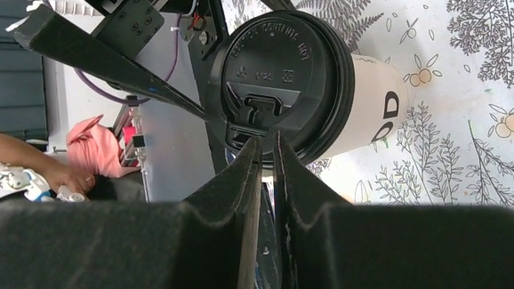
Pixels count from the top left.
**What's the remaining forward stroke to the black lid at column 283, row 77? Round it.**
Roughly 4 centimeters

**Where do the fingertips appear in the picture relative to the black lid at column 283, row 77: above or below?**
Below

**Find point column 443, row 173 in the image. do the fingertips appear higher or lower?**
Higher

